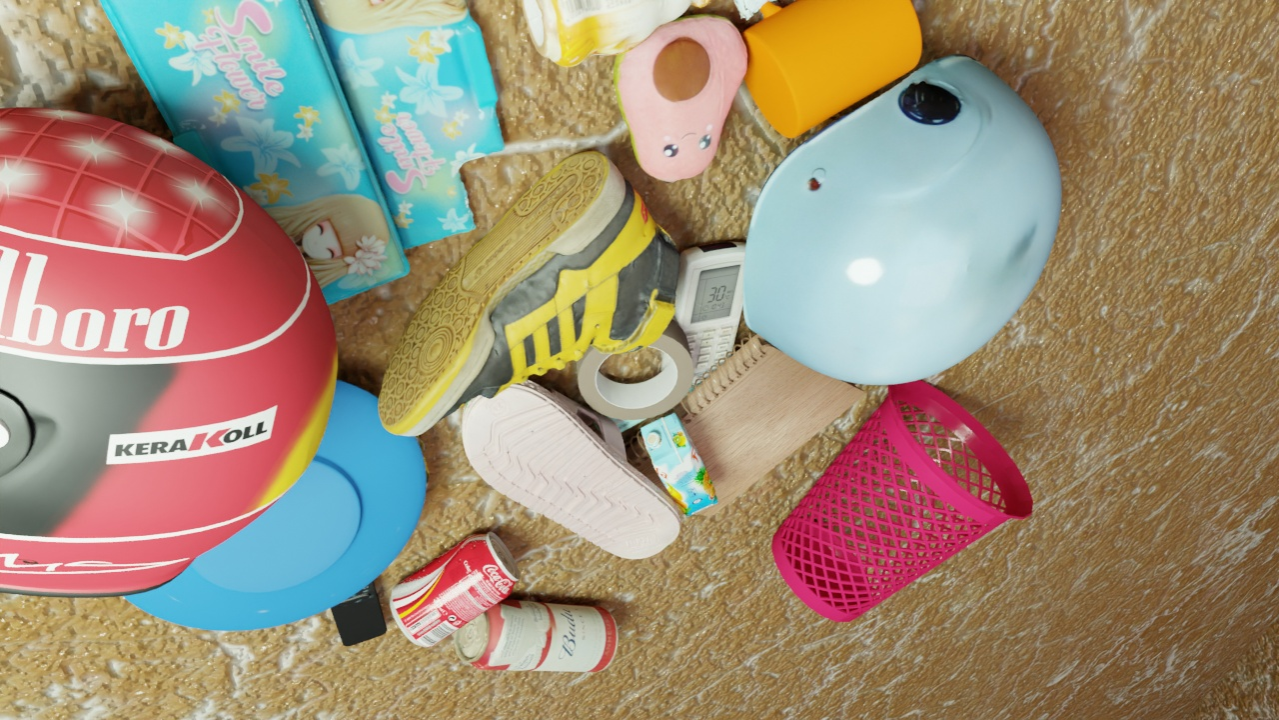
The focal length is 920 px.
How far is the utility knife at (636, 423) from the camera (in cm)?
81.5
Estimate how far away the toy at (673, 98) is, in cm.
60.9
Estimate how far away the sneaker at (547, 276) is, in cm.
65.3
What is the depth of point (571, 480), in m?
0.747
